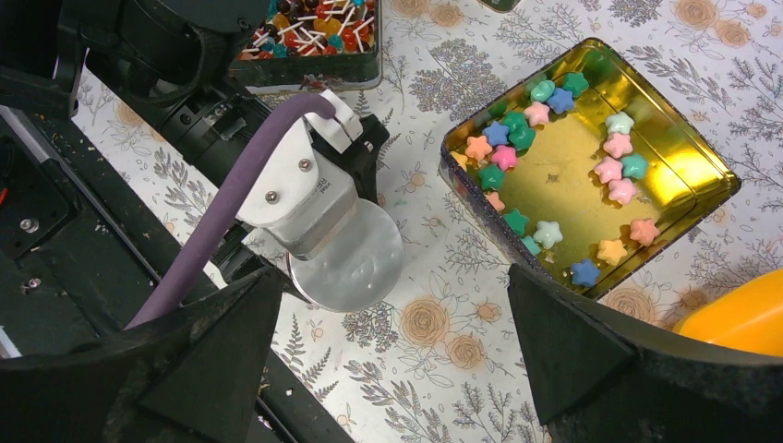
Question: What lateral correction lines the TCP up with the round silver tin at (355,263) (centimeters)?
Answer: left by 2.7

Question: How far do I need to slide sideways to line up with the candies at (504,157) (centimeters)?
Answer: right by 9.7

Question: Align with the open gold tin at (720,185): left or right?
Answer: right

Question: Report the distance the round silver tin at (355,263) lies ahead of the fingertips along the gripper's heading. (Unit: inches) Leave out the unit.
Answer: 3.1

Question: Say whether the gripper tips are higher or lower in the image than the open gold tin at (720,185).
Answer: lower

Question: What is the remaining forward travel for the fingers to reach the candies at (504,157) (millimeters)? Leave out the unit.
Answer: 191

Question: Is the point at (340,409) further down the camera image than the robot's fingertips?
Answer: yes

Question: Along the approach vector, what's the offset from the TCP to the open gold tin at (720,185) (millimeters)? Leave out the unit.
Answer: 141

